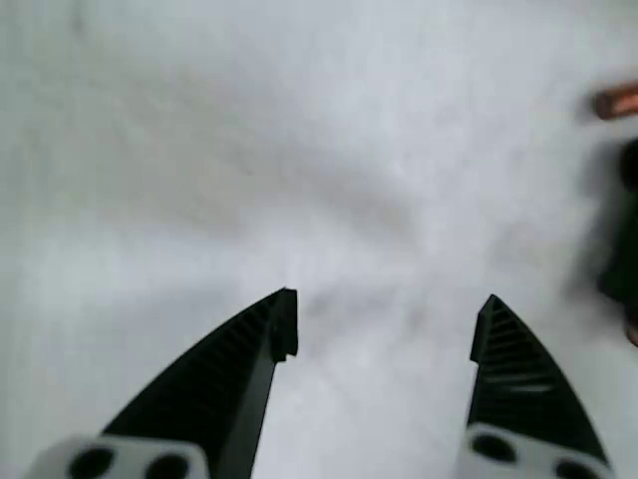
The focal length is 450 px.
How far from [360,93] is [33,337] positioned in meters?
0.136

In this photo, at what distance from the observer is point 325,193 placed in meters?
0.144

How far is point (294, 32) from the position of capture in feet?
0.432

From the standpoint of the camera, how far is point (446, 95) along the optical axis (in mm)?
138

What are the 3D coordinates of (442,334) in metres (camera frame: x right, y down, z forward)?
(0.043, 0.034, 0.159)

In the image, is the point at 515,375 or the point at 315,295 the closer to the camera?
the point at 515,375

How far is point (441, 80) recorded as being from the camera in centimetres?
13.7

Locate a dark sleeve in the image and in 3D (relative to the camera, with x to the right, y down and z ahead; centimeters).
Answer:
(623, 250), at (10.0, 0.4, 14.9)

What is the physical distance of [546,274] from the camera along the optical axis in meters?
0.154

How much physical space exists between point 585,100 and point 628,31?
0.076ft

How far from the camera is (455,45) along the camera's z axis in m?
0.134

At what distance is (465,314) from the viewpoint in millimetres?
157

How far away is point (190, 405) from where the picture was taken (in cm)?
8.9

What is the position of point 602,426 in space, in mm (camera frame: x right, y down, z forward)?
(107, 71, 170)

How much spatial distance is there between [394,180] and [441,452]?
106 millimetres

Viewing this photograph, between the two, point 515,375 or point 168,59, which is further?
point 168,59

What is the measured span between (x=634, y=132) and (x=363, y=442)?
5.54 inches

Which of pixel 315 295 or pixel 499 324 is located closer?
pixel 499 324
